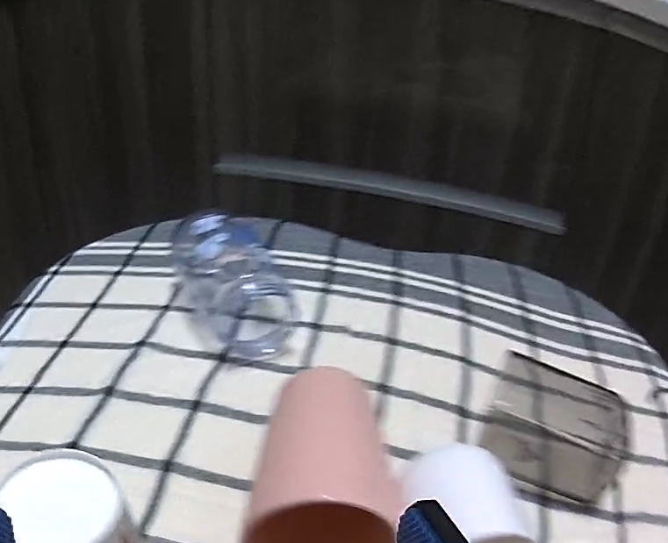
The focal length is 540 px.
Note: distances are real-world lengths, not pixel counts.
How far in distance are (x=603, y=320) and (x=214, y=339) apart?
0.36 meters

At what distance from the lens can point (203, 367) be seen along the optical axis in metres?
0.36

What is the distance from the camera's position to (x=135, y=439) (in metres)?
0.29

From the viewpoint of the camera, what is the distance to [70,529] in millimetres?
148

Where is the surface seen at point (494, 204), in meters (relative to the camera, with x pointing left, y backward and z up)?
(-0.258, -0.832, 0.110)

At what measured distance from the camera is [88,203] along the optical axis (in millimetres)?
951

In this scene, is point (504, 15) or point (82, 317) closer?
point (82, 317)

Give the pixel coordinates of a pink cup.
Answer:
(320, 488)

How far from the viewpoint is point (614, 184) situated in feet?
2.54

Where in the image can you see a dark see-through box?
(553,439)

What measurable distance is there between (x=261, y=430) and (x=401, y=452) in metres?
0.09

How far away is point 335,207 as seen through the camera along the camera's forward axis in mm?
882

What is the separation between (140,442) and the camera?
293 mm

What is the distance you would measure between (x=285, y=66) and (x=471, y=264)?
44.1cm

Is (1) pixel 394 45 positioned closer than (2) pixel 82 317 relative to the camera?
No

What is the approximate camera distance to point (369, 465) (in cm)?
22.6

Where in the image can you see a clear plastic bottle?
[233, 295]

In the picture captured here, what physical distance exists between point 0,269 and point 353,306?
0.75 m

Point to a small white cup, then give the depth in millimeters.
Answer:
(465, 492), 222 millimeters

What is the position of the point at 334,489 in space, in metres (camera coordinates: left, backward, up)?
(-0.003, -0.204, -0.086)

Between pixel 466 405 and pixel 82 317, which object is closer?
pixel 466 405
